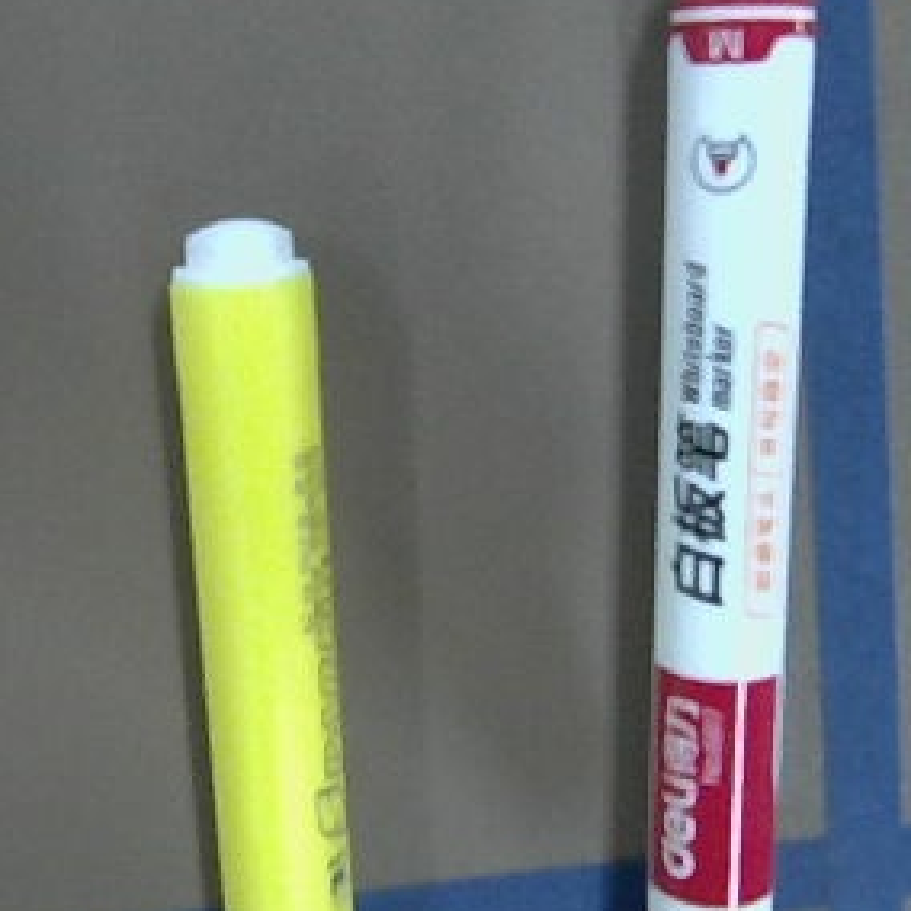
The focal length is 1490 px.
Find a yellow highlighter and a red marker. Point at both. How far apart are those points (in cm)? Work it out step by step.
Yellow highlighter: at (267, 710), depth ≈ 17.0 cm
Red marker: at (720, 611), depth ≈ 17.0 cm
Gap in the image plane ≈ 5.3 cm
Depth gap = 17.0 - 17.0 = 0.0 cm
Distance = √(gap in the image plane² + depth gap²) = √(5.3² + 0.0²) = 5.3 cm
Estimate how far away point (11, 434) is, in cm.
17.6
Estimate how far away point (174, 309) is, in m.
0.17
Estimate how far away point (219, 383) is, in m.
0.16
